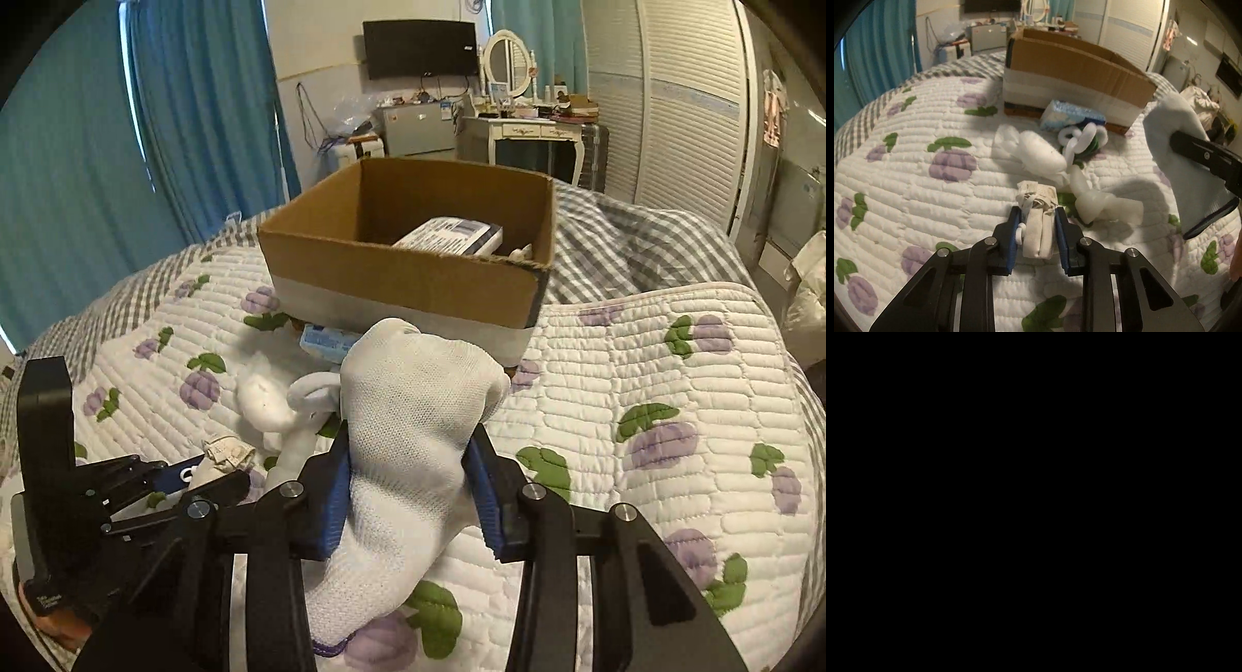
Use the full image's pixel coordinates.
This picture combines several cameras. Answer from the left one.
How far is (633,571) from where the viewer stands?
4.2cm

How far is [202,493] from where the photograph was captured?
5.63 inches

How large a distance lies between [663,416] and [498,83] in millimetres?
2291

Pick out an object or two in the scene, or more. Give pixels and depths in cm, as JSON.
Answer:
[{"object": "cardboard box", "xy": [407, 279], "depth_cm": 19.7}, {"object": "white sock", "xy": [413, 414], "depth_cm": 10.2}, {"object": "blue-and-white packet", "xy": [449, 239], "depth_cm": 28.0}, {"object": "grey checked blanket", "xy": [620, 249], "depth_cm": 30.8}]

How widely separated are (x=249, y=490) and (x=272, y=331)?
0.523 ft

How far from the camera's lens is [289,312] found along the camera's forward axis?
272 millimetres

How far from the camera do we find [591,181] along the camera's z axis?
182.3 centimetres

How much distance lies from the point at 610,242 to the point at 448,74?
2.01m

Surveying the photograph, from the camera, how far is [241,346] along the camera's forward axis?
0.913 ft

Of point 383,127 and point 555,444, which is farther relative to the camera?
point 383,127

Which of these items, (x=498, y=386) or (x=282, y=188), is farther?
(x=282, y=188)

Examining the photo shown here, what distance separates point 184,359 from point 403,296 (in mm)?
239

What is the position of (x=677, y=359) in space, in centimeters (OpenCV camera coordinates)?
(21.7, 1.0, 19.4)

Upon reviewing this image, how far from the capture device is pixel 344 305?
23.3 centimetres

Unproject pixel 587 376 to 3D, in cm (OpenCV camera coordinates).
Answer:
(14.3, 2.4, 23.3)

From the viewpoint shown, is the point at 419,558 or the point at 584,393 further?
the point at 584,393

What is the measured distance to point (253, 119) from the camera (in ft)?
4.67

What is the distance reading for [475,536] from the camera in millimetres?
153
